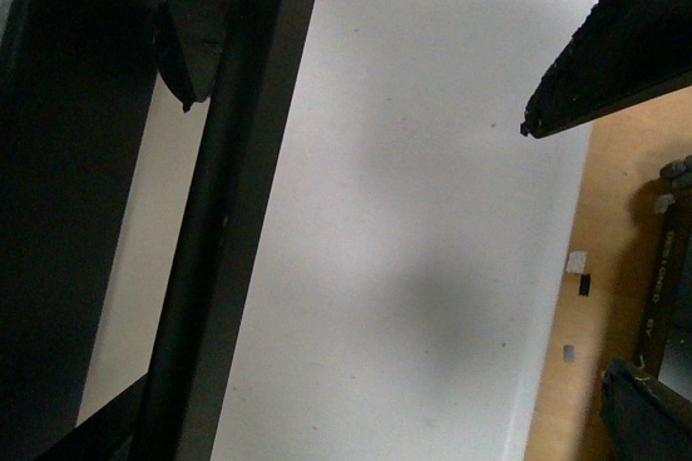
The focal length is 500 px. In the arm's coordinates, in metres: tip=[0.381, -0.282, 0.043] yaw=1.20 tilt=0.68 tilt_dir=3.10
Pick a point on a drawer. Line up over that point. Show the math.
Drawer: at (424, 315)
Spot straight below the gripper: (435, 326)
Offset right in the picture ≈ -0.004 m
Offset up in the picture ≈ 0.006 m
Picture right, in the arm's axes = (cos(yaw), sin(yaw)) = (cos(1.20), sin(1.20)) = (0.362, 0.932)
Picture up, in the arm's axes = (-sin(yaw), cos(yaw)) = (-0.932, 0.362)
Move = offset right × picture right + offset up × picture up = -0.004 × (0.362, 0.932) + 0.006 × (-0.932, 0.362) = (-0.007, -0.002) m
New position = tip + move = (0.381, -0.282) + (-0.007, -0.002) = (0.374, -0.284) m
Length of the move = √((-0.007)² + (-0.002)²) = 0.007 m
Lined up to begin with (within 0.02 m)? 0.007 < 0.02, so yes
